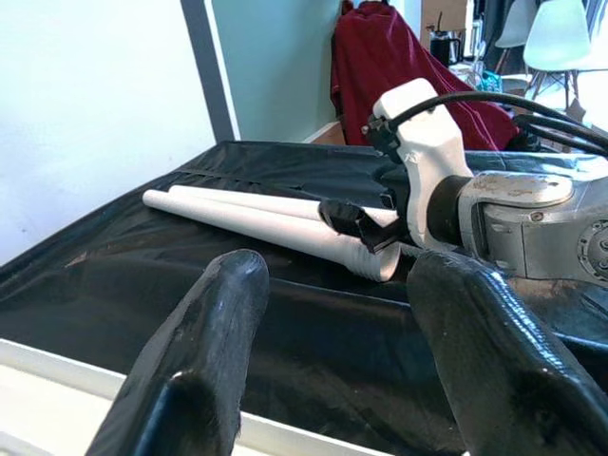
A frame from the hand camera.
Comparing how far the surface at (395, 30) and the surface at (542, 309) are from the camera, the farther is the surface at (395, 30).
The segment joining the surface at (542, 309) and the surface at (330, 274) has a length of 16.8 centimetres.
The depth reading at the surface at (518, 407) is 6.0 centimetres.
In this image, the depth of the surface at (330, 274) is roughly 34.8 centimetres.
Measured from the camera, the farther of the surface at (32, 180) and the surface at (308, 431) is the surface at (32, 180).
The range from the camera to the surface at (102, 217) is 48.1 centimetres.
